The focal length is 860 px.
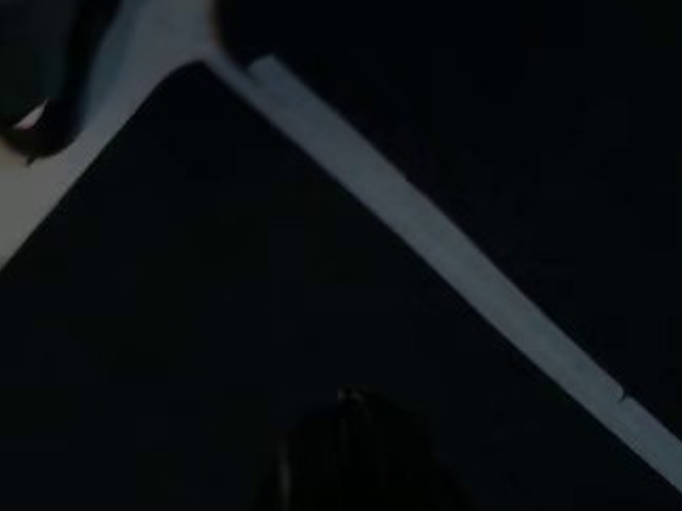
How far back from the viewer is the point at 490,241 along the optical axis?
62.8 cm

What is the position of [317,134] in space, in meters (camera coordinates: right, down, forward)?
(-0.018, -0.087, 0.614)

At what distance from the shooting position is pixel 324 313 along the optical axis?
630 mm

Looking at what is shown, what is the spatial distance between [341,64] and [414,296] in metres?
0.175

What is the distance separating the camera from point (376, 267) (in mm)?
627

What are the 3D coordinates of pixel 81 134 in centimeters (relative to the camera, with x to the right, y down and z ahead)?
(-18.8, -8.8, 60.4)

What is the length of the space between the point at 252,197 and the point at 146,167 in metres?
0.080

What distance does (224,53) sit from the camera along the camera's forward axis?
60.4 centimetres

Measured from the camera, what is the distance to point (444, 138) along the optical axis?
24.21 inches

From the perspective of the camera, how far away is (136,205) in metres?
0.618

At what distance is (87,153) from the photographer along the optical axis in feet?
1.993

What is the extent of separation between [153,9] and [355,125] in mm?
164

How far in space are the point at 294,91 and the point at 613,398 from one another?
326 mm

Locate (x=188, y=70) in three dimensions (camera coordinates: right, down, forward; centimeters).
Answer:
(-10.9, -13.2, 60.4)

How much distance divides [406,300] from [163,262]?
180 millimetres

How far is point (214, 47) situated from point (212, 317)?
0.641ft

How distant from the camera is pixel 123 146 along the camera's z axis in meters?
0.610

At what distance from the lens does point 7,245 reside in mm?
635
